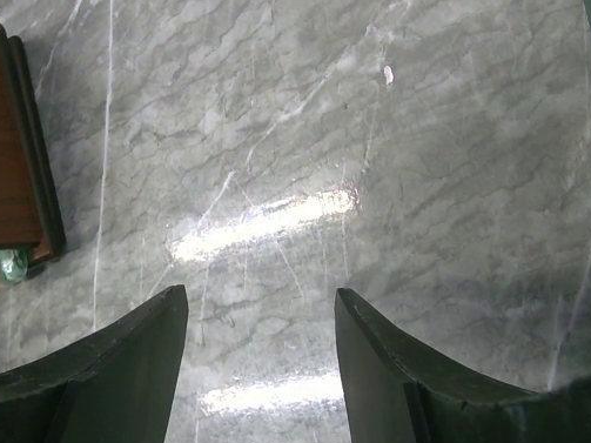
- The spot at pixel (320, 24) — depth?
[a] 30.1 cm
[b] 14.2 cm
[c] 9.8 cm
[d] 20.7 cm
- d
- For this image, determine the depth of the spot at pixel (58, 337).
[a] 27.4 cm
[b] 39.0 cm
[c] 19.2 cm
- a
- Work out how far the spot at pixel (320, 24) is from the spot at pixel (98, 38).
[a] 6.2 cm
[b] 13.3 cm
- b
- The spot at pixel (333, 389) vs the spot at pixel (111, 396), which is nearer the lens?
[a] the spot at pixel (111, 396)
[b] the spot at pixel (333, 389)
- a
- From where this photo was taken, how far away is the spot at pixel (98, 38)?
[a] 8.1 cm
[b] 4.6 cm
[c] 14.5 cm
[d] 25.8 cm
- d
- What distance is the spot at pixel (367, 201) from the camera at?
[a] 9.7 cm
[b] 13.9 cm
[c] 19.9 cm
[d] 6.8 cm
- c
